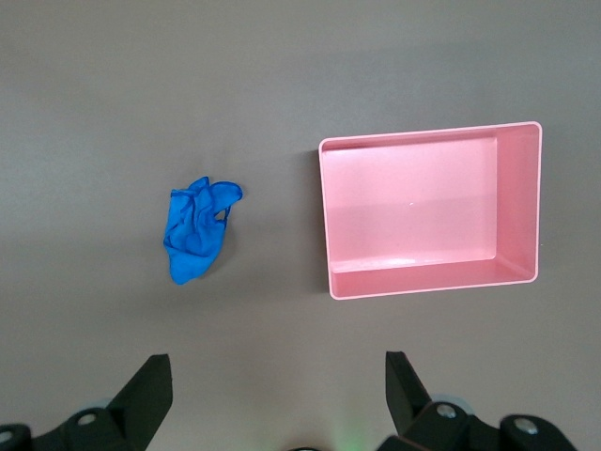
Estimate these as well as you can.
- the depth at the pink rectangular bin at (432, 281)? Tell me briefly.
- The depth is 576 millimeters.
- Can you measure the pink rectangular bin at (432, 281) to the spot at pixel (356, 15)? Tell me briefly.
- Looks like 436 millimeters.
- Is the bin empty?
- Yes, the bin is empty.
- Distance of the spot at pixel (291, 73) from the lens? Tell me briefly.
- 580 millimeters or so.
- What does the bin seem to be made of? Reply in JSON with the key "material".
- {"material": "plastic"}
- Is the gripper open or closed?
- The gripper is open.
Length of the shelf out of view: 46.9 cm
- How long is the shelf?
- The shelf is 46.9 cm long.
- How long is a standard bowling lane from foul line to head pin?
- It is 60 feet long, or about 18.3 metres.
